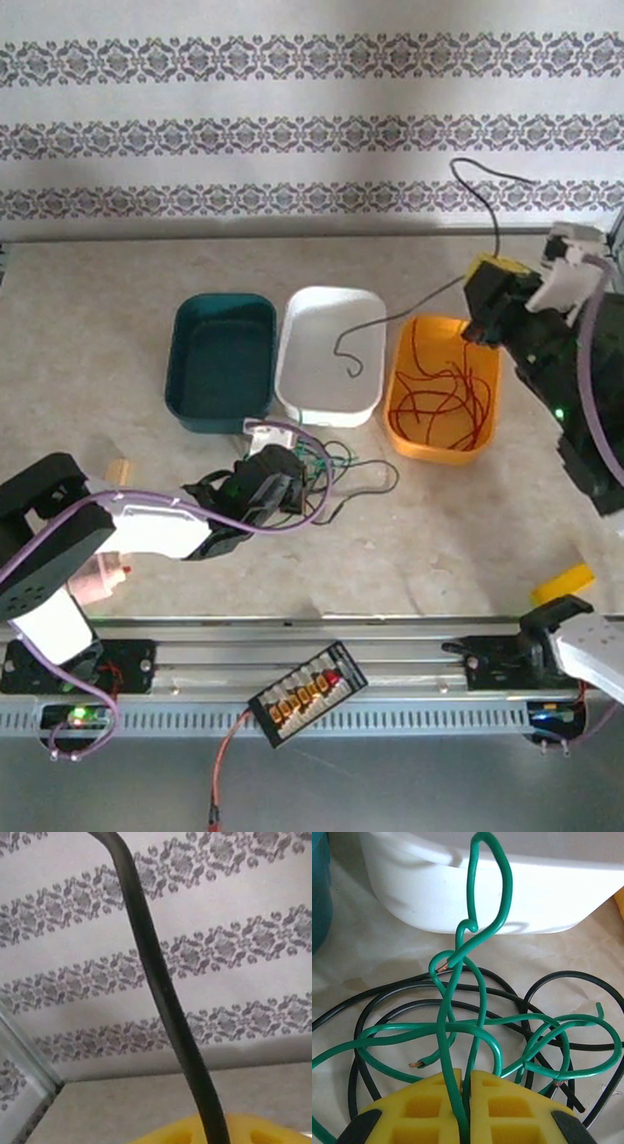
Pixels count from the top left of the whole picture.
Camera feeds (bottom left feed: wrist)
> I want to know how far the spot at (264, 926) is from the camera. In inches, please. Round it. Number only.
24
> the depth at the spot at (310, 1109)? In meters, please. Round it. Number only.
0.63
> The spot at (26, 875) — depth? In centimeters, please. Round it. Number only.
73
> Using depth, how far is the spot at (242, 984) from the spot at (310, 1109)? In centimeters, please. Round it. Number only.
19
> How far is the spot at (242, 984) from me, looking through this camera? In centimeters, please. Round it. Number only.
70
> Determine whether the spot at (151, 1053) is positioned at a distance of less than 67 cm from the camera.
nope
